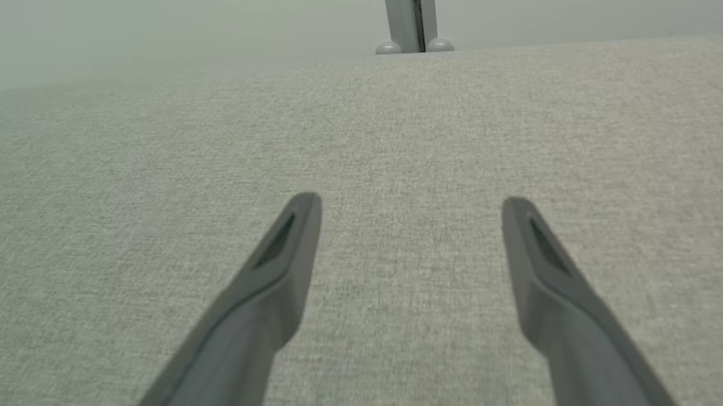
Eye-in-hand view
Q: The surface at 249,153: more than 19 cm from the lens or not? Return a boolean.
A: True
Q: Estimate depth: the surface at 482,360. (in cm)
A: It's about 14.2 cm away.
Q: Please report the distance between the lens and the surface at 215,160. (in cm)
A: About 25.3 cm from the camera.
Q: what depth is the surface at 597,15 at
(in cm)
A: That's 53.5 cm.
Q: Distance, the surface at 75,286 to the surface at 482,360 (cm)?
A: Roughly 16.4 cm.
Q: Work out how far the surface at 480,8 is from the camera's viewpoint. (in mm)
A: About 568 mm.
